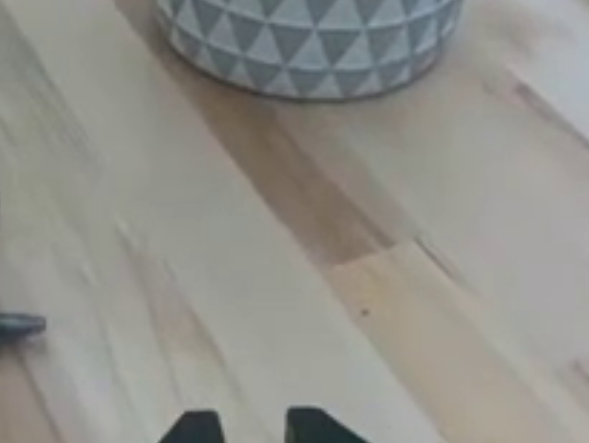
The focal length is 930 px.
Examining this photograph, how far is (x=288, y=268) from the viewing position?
30.9cm

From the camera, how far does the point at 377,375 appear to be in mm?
283

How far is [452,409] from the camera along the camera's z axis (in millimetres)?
277

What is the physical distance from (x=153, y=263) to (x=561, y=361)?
13.0 cm

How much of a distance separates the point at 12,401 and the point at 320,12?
17.5 cm

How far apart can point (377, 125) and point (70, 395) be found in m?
0.167

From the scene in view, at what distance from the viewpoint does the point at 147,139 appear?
347mm

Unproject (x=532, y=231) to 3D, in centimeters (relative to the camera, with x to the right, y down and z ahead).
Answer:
(8.0, 0.4, 33.6)

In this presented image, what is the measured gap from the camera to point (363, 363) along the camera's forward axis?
28.5 cm

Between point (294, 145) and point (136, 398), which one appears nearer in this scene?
point (136, 398)

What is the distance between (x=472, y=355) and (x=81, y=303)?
0.398ft

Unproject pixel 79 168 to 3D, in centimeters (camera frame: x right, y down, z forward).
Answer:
(-7.8, -1.9, 33.1)

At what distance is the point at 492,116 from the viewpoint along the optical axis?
382 mm

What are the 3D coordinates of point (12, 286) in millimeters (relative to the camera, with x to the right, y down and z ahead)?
(-90, 21, 288)

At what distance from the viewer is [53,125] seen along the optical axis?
34.6 cm

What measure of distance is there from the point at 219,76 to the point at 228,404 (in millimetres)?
152

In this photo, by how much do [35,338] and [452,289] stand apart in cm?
13.5

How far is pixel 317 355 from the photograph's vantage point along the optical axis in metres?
0.285

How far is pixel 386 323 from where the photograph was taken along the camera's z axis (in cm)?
29.7
